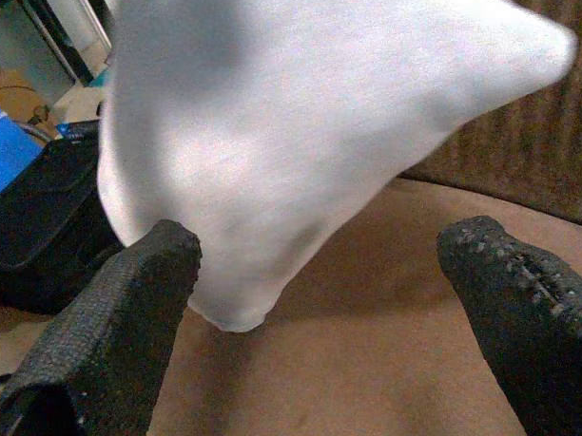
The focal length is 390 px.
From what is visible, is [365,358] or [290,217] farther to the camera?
[365,358]

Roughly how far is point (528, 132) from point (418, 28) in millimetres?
351

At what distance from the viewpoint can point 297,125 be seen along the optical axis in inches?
7.06

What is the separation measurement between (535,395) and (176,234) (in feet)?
0.276

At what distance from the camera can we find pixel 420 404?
338 mm

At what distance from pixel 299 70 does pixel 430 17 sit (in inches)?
2.29

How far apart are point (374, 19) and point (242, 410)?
35.3cm

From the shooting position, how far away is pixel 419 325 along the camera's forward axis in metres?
0.386

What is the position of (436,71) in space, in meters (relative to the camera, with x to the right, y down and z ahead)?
(0.062, -0.062, 0.160)

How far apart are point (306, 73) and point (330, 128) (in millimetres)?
27

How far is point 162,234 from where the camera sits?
9.6 cm

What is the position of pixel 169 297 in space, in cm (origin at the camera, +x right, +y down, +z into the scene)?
(-2.7, 1.8, 8.5)

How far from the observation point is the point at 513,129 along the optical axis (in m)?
0.439

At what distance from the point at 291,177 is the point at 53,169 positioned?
39.16 inches

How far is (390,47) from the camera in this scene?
0.160 m

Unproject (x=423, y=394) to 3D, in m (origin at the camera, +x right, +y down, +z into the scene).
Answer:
(0.119, 0.158, 0.343)

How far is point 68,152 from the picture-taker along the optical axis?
3.315 feet

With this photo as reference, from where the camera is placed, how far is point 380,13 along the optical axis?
0.157 m

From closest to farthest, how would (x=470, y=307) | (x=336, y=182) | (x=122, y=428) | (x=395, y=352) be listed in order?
1. (x=122, y=428)
2. (x=470, y=307)
3. (x=336, y=182)
4. (x=395, y=352)

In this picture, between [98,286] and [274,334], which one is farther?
[274,334]

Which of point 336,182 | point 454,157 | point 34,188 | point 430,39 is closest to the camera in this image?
point 430,39

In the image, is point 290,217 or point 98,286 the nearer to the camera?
point 98,286

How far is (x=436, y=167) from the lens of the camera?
524 millimetres
